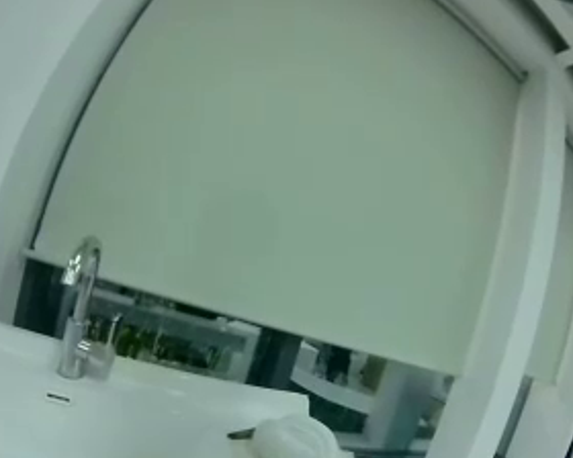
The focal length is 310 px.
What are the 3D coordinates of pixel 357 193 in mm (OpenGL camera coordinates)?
(217, 116, -969)

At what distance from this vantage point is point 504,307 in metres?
1.058

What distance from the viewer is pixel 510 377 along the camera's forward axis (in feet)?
3.170

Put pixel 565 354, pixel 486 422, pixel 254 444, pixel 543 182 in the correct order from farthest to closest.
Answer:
pixel 565 354
pixel 543 182
pixel 486 422
pixel 254 444

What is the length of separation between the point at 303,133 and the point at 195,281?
1.712 feet

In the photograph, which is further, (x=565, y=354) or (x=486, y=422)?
(x=565, y=354)

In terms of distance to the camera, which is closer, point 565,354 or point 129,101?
point 129,101

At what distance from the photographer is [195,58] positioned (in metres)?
0.847

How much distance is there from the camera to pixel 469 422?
941 millimetres

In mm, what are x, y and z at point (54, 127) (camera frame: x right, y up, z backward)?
(-535, 266, -651)

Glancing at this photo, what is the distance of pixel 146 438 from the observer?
1.224 ft

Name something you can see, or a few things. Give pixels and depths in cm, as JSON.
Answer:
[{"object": "chrome tap", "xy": [78, 309], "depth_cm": 47.1}]

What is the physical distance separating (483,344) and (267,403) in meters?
0.982

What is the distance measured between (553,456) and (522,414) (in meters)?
0.352

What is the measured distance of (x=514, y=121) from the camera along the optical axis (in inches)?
52.74

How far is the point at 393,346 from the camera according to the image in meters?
0.965

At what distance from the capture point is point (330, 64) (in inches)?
38.98

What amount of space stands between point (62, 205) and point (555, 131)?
195.2cm
